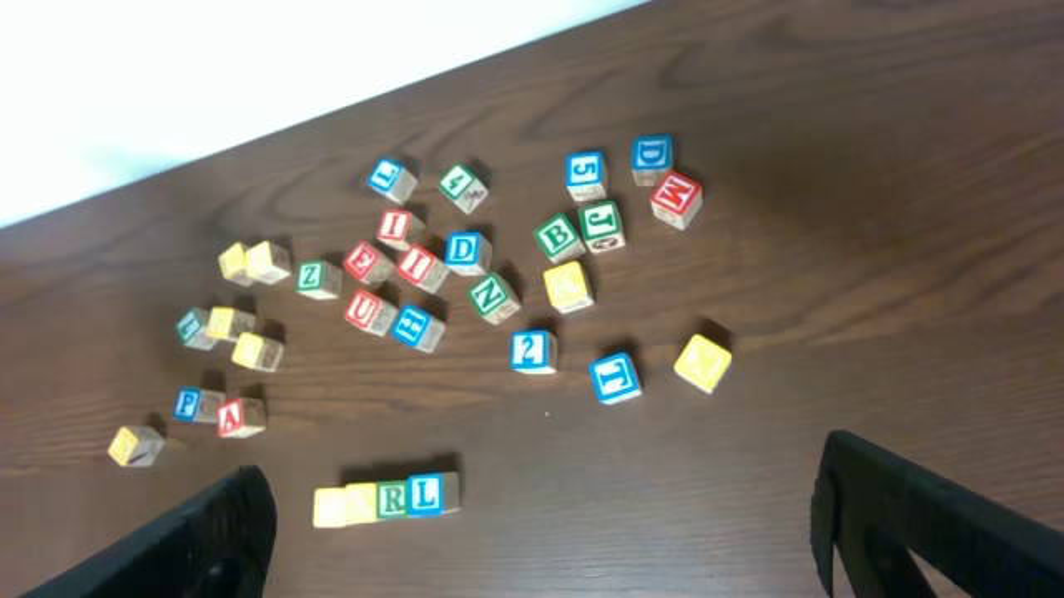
Planning a pinch grasp on the cube at pixel (677, 193): how wide is it, in millimetres? Digits only.
36
How far apart, point to point, are the yellow block at pixel (704, 362) and the wooden block at pixel (135, 449), in millimetres? Digits only.
551
Grasp planning: width of the yellow block at pixel (704, 362), in millimetres? Digits only.
31
what depth is the cube at pixel (677, 193) at
I need it in millimetres. Digits only.
422
